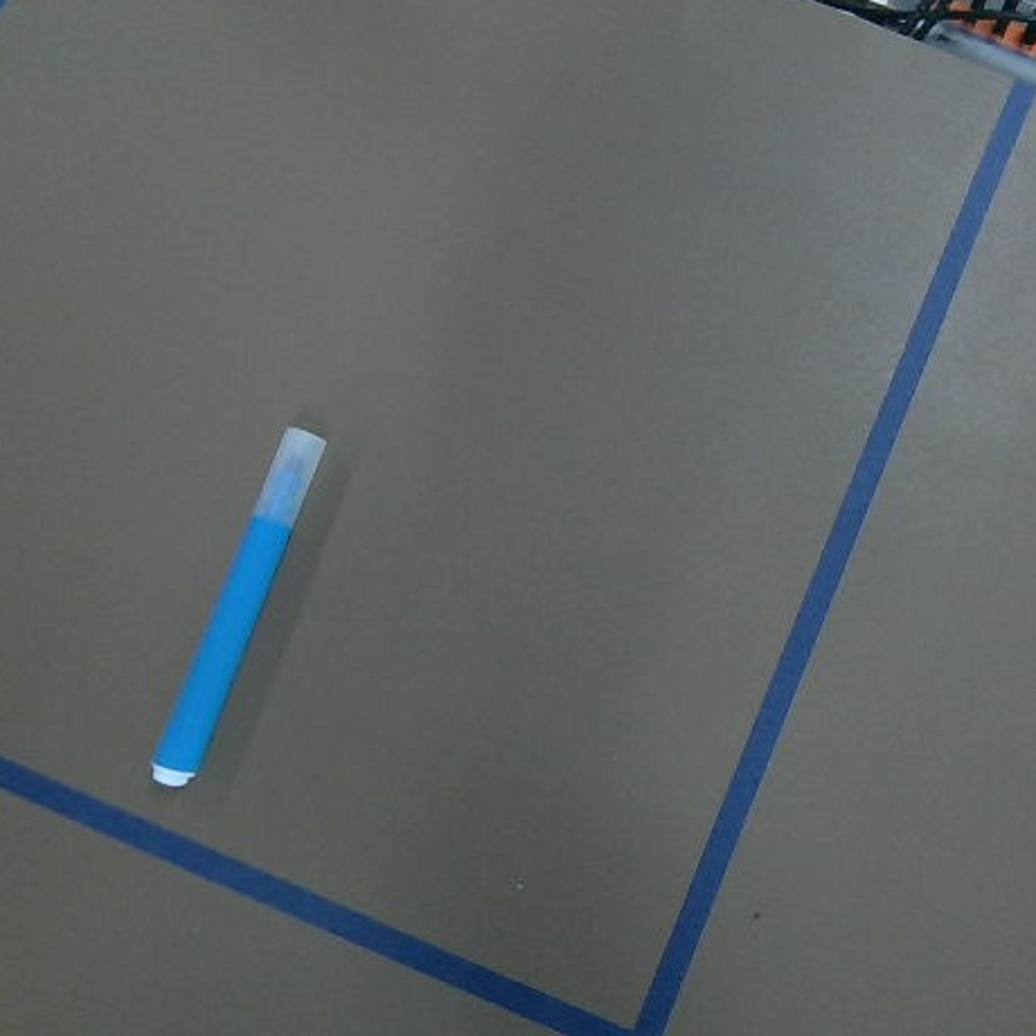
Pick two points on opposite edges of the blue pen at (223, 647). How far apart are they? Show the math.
Real size ~ 13.3 cm
Edge pixels: (168, 784), (310, 433)
Size in the image = sqrt((310 - 168)**2 + (784 - 433)**2) = 379 px
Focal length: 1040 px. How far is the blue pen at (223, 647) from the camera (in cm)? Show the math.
Depth = focal length * real size / size in the image = 1040 * 13.3 / 379 = 36.5 cm
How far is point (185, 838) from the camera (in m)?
0.37
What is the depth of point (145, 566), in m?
0.38
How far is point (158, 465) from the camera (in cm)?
39.0
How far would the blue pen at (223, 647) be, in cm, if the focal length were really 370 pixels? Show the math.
Depth = focal length * real size / size in the image = 370 * 13.3 / 379 = 13.0 cm
